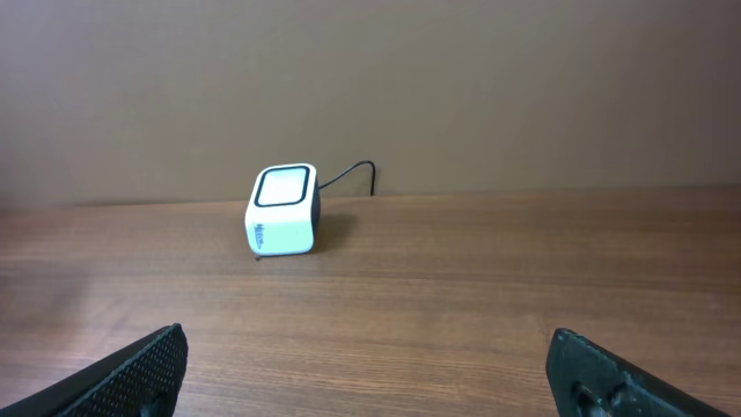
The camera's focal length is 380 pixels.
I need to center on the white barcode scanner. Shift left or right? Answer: Left, as far as I can tell.
